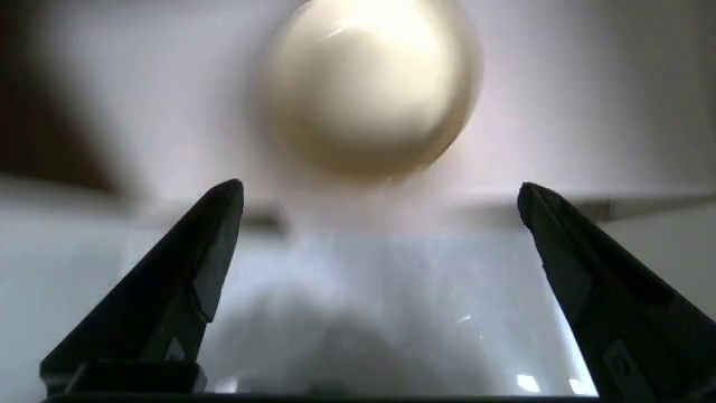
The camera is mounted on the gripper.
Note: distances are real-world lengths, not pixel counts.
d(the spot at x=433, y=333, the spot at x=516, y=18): 50.8cm.
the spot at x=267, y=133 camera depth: 26.8cm.
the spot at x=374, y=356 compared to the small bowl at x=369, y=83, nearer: The small bowl at x=369, y=83.
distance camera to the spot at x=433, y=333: 60.9cm.
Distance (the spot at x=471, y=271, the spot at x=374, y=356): 22.2cm.
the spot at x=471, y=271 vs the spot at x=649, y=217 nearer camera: The spot at x=649, y=217.
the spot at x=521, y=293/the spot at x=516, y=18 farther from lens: The spot at x=521, y=293.
